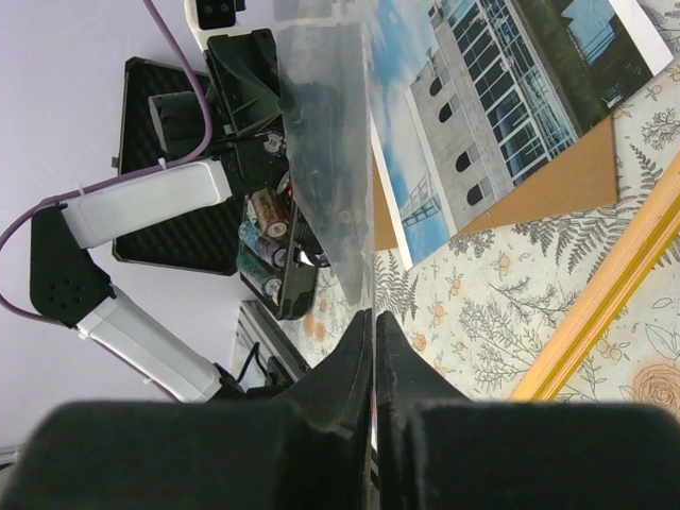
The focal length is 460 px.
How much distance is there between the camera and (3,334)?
81.4 cm

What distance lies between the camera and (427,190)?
464 millimetres

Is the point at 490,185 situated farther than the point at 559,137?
Yes

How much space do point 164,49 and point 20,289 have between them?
464 millimetres

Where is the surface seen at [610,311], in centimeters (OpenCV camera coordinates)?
(17.9, 3.8, 28.8)

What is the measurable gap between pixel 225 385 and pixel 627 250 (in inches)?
20.98

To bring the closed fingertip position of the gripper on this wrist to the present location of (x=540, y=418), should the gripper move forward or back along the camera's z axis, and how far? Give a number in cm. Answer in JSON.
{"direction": "back", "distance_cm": 11.7}

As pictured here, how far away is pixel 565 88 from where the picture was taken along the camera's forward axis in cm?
32.9

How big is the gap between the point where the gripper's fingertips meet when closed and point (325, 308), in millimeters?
513

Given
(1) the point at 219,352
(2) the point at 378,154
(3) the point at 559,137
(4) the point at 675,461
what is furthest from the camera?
(1) the point at 219,352

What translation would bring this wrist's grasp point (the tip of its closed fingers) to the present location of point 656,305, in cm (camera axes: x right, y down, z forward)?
(18.6, 1.2, 12.1)

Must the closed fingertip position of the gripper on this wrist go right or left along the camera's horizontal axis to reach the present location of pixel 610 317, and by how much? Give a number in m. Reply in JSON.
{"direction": "right", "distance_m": 0.168}

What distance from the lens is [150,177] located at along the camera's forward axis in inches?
21.34

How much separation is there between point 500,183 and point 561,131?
65 millimetres

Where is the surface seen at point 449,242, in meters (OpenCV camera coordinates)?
(0.107, -0.012, 0.438)

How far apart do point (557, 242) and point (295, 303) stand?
41.6 cm

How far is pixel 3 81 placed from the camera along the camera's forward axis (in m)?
0.71

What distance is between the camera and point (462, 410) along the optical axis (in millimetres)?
32

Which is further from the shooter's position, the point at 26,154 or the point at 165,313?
the point at 165,313

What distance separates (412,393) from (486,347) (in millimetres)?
340

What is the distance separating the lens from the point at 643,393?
0.899ft

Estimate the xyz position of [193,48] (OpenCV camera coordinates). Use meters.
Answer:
(-0.243, -0.347, 0.794)

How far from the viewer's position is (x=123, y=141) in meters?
0.76

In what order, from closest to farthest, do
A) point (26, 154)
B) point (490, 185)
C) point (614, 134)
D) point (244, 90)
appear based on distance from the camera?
point (614, 134)
point (490, 185)
point (244, 90)
point (26, 154)

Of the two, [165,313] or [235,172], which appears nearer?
[235,172]

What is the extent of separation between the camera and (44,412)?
88.7 centimetres

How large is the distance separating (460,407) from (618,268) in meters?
0.29
